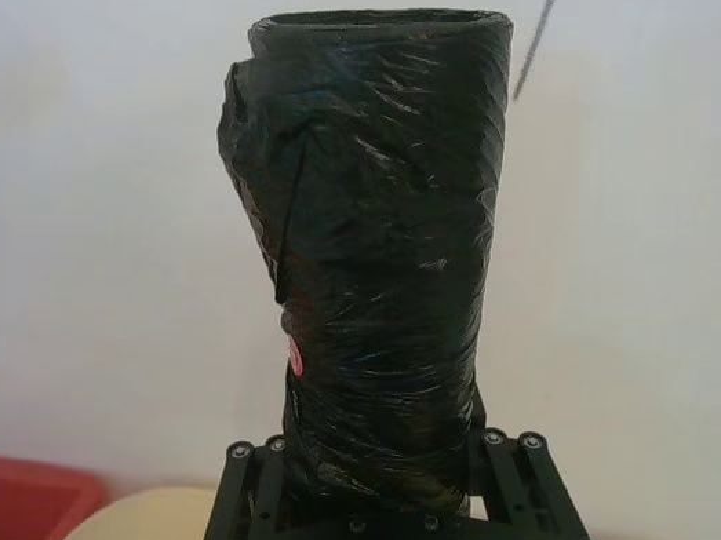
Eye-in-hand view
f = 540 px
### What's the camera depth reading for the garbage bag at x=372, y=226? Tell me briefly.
Depth: 99 millimetres.

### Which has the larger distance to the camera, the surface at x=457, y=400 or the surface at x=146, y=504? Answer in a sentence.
It's the surface at x=146, y=504.

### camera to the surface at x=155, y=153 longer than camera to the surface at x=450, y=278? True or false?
True

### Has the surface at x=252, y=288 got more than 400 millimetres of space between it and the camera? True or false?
False

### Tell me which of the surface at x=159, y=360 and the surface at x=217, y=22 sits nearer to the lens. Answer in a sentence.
The closer one is the surface at x=217, y=22.

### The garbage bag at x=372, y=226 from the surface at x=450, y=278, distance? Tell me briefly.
Around 21 millimetres.

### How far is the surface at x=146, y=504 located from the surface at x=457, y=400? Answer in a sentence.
That's roughly 251 millimetres.

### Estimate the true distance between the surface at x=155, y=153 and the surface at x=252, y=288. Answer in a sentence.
It's about 78 millimetres.

